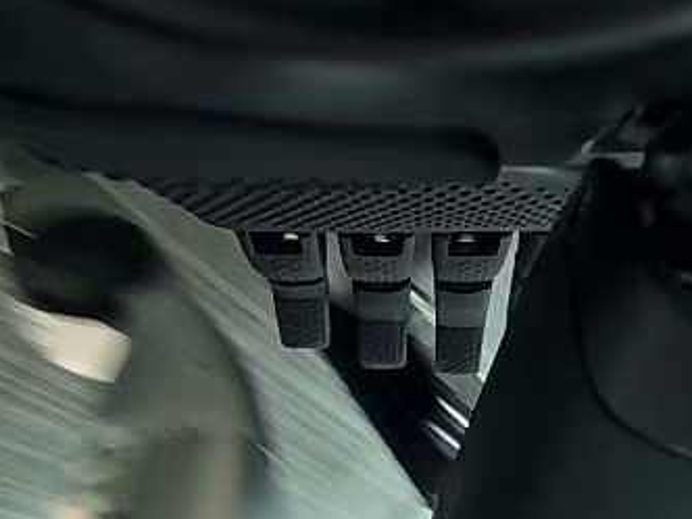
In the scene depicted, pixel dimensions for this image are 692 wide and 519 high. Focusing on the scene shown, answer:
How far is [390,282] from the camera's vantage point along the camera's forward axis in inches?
6.92

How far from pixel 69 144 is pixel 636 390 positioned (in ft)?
0.211

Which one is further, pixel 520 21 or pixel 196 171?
pixel 196 171

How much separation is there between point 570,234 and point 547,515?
3.4 centimetres

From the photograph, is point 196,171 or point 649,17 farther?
point 196,171

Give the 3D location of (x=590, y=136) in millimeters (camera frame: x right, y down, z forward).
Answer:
(24, -12, 62)

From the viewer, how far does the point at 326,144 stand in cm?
6.7

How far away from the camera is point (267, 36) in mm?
58

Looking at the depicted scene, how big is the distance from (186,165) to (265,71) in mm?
17

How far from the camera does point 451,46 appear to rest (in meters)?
0.055

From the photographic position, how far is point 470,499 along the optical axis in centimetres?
7.7

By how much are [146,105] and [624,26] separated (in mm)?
43

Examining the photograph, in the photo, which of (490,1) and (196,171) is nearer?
(490,1)

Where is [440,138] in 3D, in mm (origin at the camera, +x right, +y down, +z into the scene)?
(10, -12, 65)

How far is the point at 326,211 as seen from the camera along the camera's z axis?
0.105 m

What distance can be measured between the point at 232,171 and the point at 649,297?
0.151 ft

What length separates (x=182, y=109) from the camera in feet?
0.216

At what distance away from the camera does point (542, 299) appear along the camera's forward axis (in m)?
0.068

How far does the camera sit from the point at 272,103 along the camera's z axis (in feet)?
0.208

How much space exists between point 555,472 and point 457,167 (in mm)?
37

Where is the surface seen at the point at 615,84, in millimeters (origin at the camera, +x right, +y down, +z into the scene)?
(24, -15, 56)
